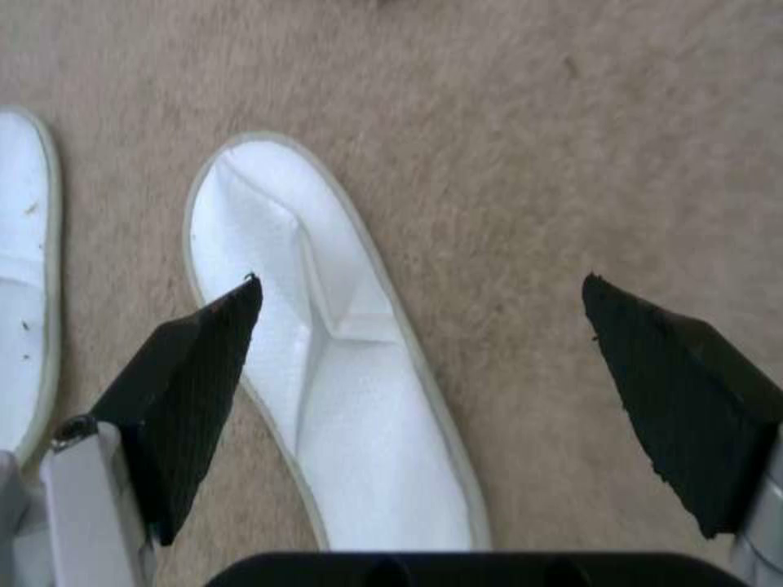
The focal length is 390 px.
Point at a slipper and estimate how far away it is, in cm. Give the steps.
Pixel: (341, 384)
Edges: (252, 397), (407, 320)
Size in pixels = √((407 − 252)² + (397 − 320)²) = 173 px
Actual size ≈ 9.4 cm
Depth = focal length × actual size ÷ size in pixels = 390 × 9.4 ÷ 173 = 21.2 cm
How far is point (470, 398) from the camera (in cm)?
20.1
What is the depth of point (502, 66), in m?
0.247
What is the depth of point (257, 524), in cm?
21.0
